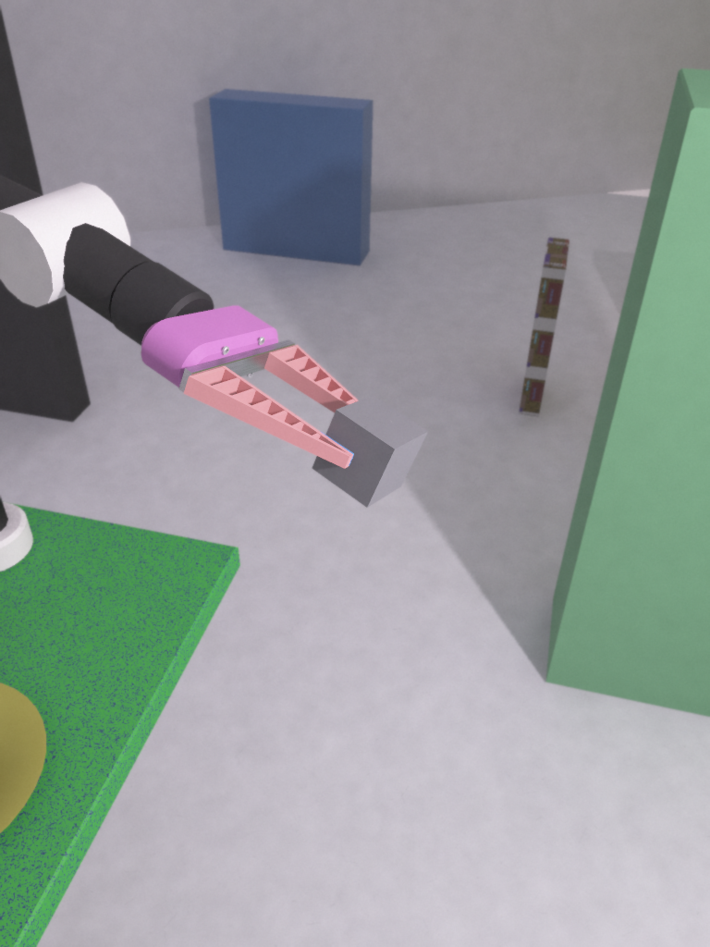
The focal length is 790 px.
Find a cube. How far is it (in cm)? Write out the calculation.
Location: (373, 449)
Endpoints: (341, 488), (394, 409)
Span in pixels = sqrt((394 - 341)^2 + (488 - 409)^2) = 95 px
Actual span: about 5.3 cm
Distance from the camera = focal length * actual span / span in pixels = 790 * 5.3 / 95 = 44.1 cm
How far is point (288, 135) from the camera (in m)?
3.338
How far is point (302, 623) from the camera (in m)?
1.919
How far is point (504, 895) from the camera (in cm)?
142.0
